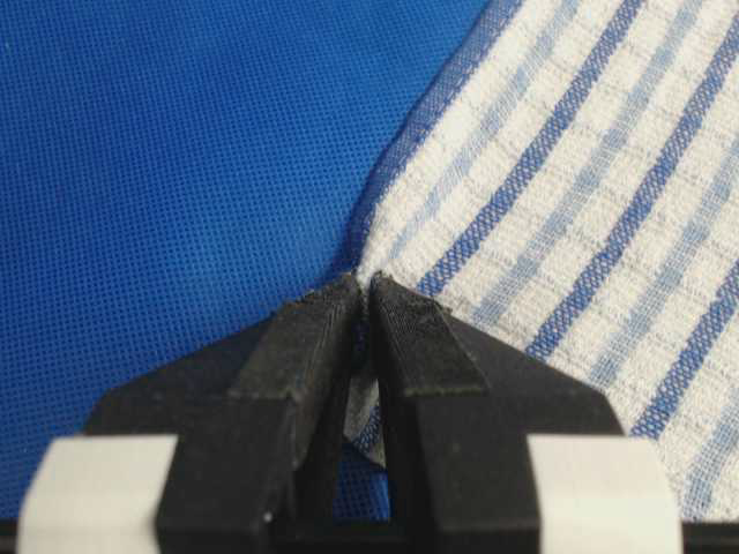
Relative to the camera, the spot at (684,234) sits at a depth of 0.153 meters.
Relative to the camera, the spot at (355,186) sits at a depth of 0.156 meters.
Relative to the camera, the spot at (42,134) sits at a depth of 0.162 meters.
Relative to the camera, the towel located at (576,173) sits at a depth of 0.158 meters.
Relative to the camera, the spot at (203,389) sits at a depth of 0.086 meters.
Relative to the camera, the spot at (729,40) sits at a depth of 0.165 meters.
